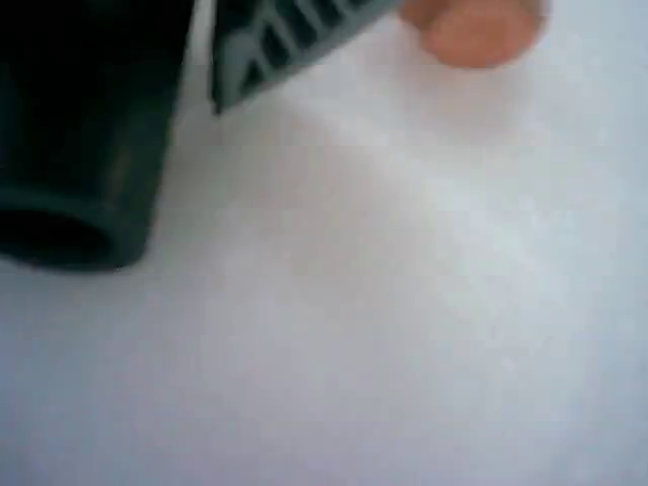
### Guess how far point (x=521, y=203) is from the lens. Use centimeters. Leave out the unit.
12.9

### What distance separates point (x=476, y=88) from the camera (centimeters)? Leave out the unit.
11.9

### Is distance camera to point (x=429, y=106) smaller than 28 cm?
yep

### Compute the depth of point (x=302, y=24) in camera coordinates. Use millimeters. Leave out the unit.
76

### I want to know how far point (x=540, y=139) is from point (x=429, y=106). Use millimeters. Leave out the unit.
31

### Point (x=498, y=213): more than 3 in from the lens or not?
yep

